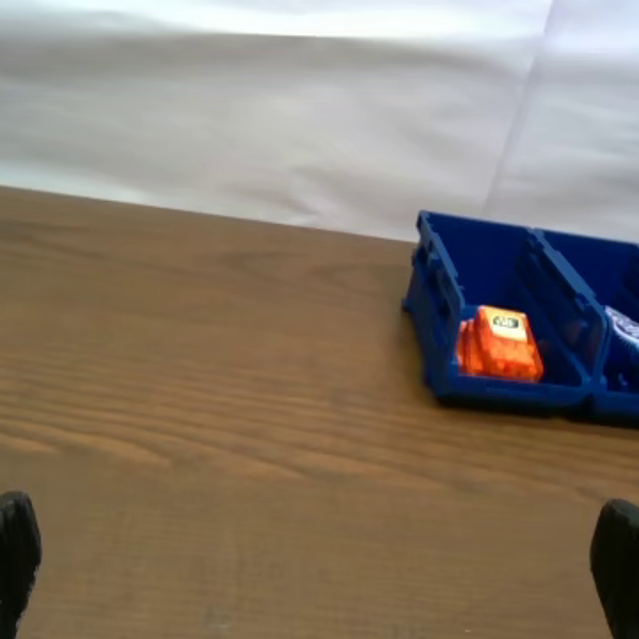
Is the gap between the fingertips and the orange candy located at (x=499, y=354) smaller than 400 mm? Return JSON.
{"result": true}
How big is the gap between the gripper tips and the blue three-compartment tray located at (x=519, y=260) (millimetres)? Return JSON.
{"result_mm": 433}
